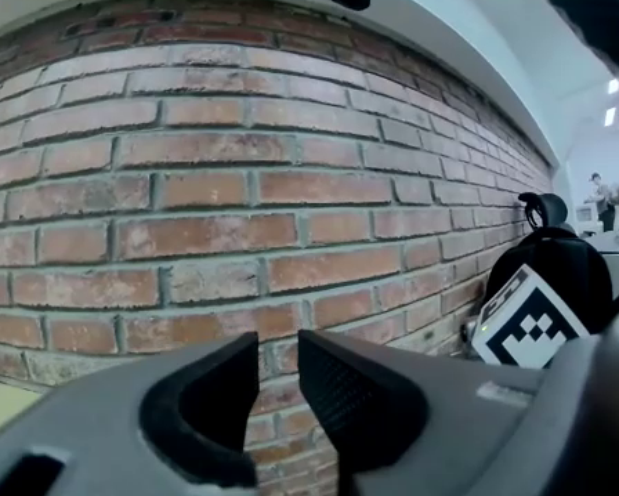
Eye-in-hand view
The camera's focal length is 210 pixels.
Which is farther away in this picture, pixel column 238, row 73 or pixel column 411, row 165?
Pixel column 411, row 165
Depth estimate for pixel column 122, row 209, please. Give it in cm.
Approximately 18.2 centimetres
How far does pixel column 192, row 249 lie from the point of view of this shot, in cm?
Approximately 22.0 centimetres
Of pixel column 343, row 315 and pixel column 201, row 359, is the latter farther from the camera?
No
Looking at this photo, what's the depth of pixel column 346, row 384, in cm?
Approximately 6.8 centimetres
What distance is there between pixel column 201, row 359 and pixel column 343, row 315, in cm?
Approximately 26.1 centimetres
